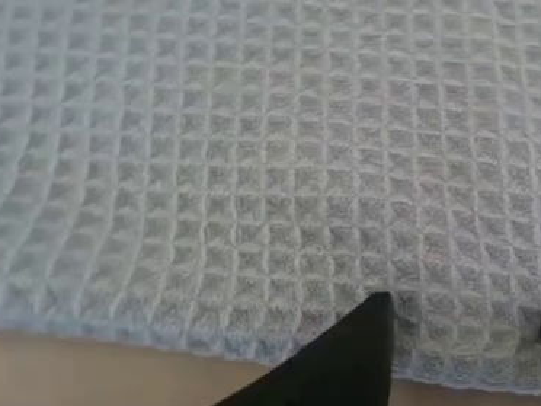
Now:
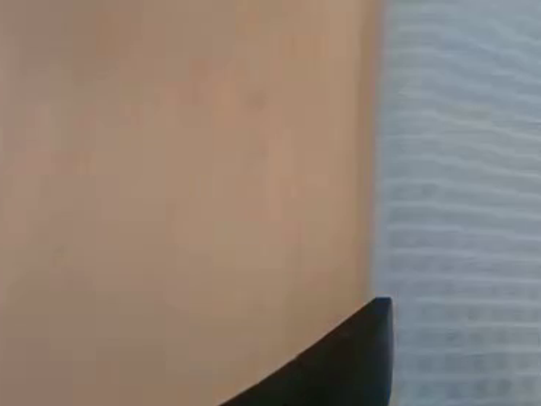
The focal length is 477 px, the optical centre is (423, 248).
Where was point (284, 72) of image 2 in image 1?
out of view
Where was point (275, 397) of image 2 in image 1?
on the gripper
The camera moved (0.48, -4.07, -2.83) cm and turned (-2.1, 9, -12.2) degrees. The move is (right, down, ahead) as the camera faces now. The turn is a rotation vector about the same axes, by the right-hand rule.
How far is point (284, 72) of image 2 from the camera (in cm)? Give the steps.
Same point in image 1: out of view, so can't triangulate
Depth by eye ≈ 14.4 cm
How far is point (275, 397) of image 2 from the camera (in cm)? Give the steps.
Same point in image 1: it moves with the camera, so can't triangulate
Depth by eye ≈ 6.6 cm
